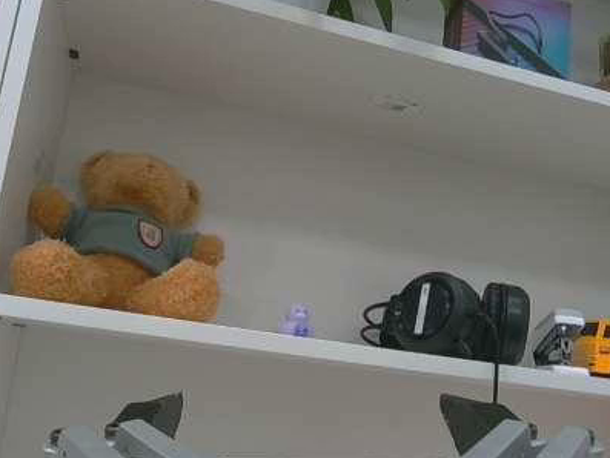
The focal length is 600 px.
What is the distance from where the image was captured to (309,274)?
33.02 inches

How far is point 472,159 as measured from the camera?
0.942 metres

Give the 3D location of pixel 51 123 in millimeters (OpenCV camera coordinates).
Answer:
(-301, -125, 714)

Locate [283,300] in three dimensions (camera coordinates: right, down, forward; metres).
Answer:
(-0.029, 0.098, 0.821)

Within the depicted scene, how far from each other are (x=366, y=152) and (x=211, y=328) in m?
0.441

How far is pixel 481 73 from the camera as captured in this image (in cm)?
70.2

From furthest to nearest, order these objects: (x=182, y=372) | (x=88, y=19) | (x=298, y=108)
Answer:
(x=298, y=108), (x=182, y=372), (x=88, y=19)

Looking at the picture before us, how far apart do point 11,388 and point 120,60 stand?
0.426 m

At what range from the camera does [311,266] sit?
842 mm

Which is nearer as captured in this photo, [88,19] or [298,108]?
[88,19]

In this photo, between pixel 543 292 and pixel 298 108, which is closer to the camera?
pixel 298 108

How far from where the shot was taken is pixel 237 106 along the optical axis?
85.3cm

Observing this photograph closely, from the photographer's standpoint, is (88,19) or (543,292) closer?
(88,19)

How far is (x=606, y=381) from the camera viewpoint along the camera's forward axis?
66.1cm

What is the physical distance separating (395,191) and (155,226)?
377 millimetres

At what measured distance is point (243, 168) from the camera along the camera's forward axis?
84.3 centimetres

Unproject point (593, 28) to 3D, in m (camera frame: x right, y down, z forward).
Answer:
(0.500, -0.346, 1.081)

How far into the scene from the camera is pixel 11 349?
2.205ft

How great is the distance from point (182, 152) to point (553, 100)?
47.5cm

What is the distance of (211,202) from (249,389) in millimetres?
257

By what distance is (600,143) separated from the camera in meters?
0.843

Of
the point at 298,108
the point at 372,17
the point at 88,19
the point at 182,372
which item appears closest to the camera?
the point at 88,19

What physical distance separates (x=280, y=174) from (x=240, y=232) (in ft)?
0.338
